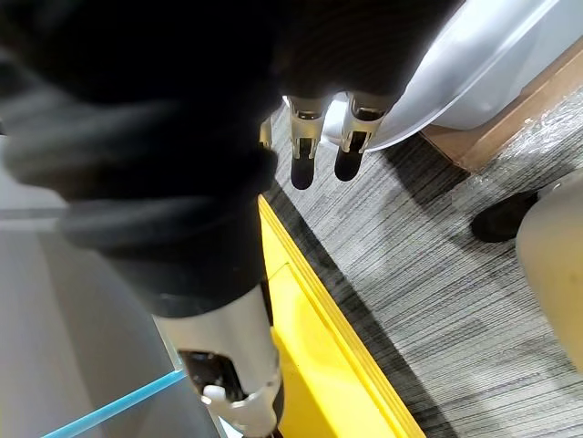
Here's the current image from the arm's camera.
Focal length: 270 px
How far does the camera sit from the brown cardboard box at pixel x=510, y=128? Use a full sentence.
The range from the camera to the brown cardboard box at pixel x=510, y=128 is 0.438 m.
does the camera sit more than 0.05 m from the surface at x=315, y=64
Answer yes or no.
yes
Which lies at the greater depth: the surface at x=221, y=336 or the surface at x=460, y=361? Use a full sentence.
Given the surface at x=221, y=336 and the surface at x=460, y=361, the farther one from the lens is the surface at x=460, y=361.
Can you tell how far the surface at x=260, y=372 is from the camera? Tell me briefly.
The depth of the surface at x=260, y=372 is 0.094 m.
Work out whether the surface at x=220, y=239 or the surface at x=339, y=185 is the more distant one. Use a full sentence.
Between the surface at x=220, y=239 and the surface at x=339, y=185, the one lying at greater depth is the surface at x=339, y=185.
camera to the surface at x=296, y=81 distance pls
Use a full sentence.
From the look of it, the surface at x=296, y=81 is 0.065 m from the camera.
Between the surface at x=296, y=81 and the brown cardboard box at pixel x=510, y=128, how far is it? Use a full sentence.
The direct distance between the brown cardboard box at pixel x=510, y=128 and the surface at x=296, y=81 works out to 0.532 m.
